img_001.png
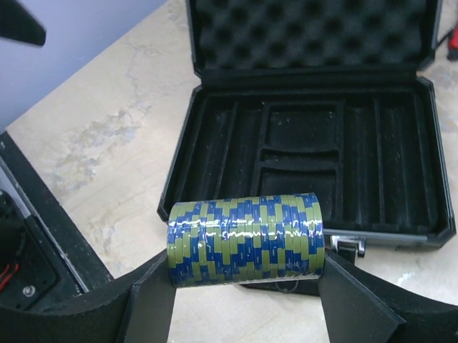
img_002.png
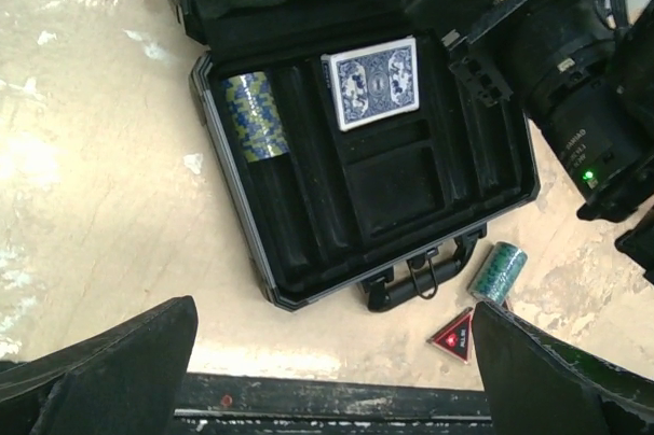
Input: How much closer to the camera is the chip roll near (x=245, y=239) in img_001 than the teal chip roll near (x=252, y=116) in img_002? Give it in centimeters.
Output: 23.6 cm
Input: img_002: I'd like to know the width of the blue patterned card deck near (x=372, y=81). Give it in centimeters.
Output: 6.6 cm
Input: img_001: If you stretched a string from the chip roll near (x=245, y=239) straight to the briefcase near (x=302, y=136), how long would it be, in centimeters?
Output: 32.2 cm
